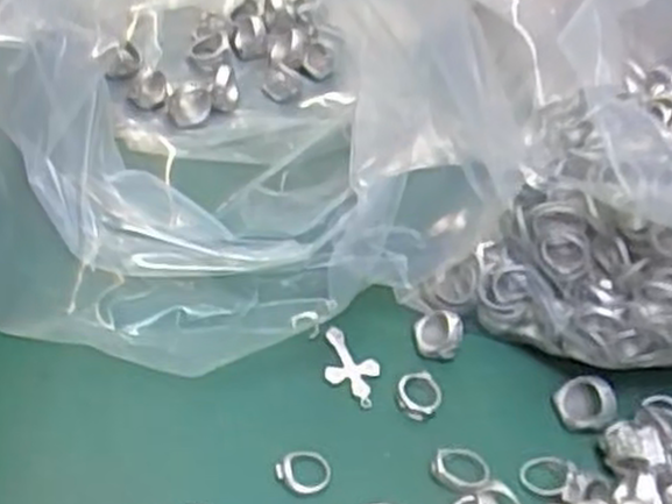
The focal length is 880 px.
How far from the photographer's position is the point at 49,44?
41.8 centimetres

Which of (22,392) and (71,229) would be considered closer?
(22,392)

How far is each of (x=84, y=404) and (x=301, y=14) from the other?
34.0 centimetres

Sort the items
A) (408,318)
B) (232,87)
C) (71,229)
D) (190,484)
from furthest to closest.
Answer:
(232,87) > (408,318) > (71,229) > (190,484)

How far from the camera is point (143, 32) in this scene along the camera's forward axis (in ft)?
1.895

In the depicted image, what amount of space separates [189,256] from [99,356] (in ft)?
0.237

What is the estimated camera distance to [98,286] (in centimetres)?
45.0

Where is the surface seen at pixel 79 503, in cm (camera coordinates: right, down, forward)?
(-11.5, 11.4, 38.7)

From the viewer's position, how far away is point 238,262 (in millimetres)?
453

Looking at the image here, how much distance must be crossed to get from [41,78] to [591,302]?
11.38 inches

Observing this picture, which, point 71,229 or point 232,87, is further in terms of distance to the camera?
point 232,87

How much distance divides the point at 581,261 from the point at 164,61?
0.939 ft

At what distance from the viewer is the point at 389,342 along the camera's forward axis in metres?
0.483

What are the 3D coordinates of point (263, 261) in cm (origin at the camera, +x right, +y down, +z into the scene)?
(-3.8, 0.5, 45.4)

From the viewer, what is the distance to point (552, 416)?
491mm

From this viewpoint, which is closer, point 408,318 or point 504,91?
point 408,318

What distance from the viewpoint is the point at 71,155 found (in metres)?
0.444

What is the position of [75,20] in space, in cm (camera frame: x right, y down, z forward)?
(-12.5, -11.3, 40.8)

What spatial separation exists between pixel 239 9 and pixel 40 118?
21.2cm

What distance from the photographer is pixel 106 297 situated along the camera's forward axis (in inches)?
17.79

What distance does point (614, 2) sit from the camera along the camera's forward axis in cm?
44.9

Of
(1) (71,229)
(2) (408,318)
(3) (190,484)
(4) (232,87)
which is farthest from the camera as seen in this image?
(4) (232,87)

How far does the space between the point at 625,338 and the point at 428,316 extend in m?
0.091
